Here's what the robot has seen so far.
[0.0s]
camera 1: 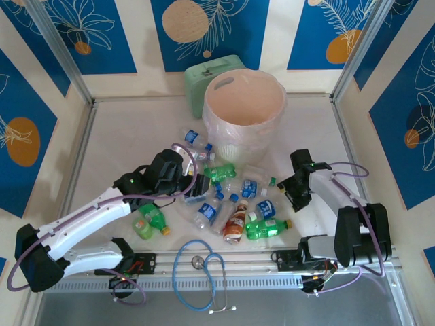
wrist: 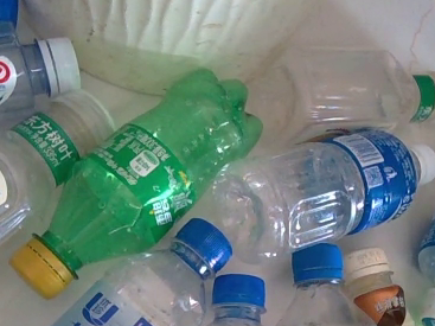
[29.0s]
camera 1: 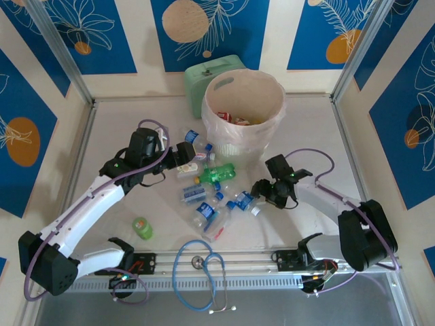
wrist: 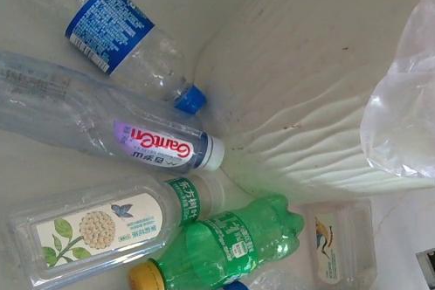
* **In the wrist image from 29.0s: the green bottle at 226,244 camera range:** 26.8 cm.
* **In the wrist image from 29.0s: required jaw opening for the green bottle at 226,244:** 5.3 cm.
